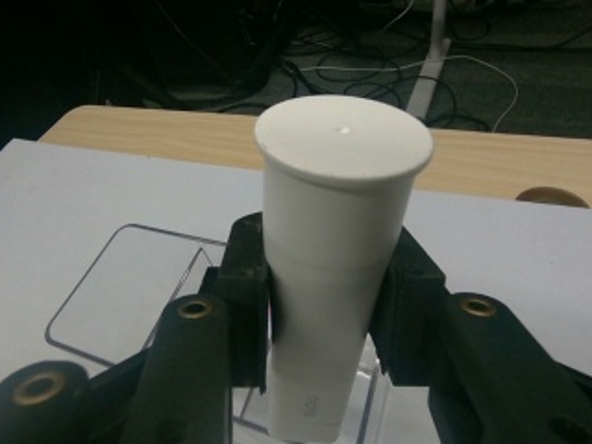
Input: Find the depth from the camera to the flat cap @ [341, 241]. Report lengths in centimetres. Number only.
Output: 6.9
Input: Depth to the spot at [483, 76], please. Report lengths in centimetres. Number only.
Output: 130.6
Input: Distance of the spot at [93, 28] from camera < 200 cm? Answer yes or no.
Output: yes
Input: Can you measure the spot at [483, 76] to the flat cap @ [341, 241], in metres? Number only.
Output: 1.448
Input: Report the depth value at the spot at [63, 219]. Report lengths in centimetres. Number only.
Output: 34.7
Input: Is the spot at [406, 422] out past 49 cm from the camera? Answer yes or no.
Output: no
